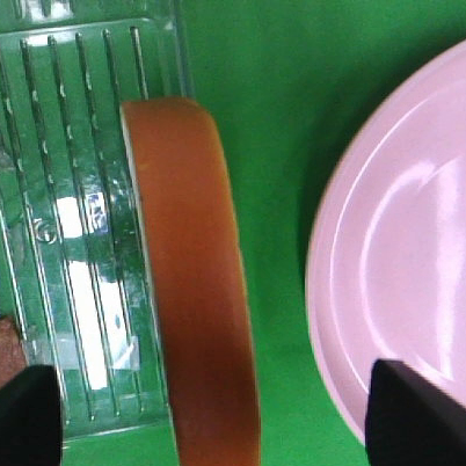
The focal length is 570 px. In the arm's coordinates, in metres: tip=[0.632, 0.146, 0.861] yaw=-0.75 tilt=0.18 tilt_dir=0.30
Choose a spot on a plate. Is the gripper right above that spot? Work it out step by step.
Plate: pixel (448, 254)
Spot straight below the gripper: (212, 403)
Offset right in the picture ≈ 0.117 m
Offset up in the picture ≈ 0.006 m
Picture right, in the arm's axes = (cos(yaw), sin(yaw)) = (cos(-0.75), sin(-0.75)) = (0.732, -0.682)
Picture up, in the arm's axes = (-sin(yaw), cos(yaw)) = (0.682, 0.732)
Move = offset right · picture right + offset up · picture up = 0.117 · (0.732, -0.682) + 0.006 · (0.682, 0.732) = (0.090, -0.075) m
Goal = tip + move = (0.632, 0.146) + (0.090, -0.075) = (0.722, 0.071) m
Length of the move = √(0.090² + (-0.075)²) = 0.117 m
Lined up (within 0.02 m)? 0.117 ≥ 0.02, so no
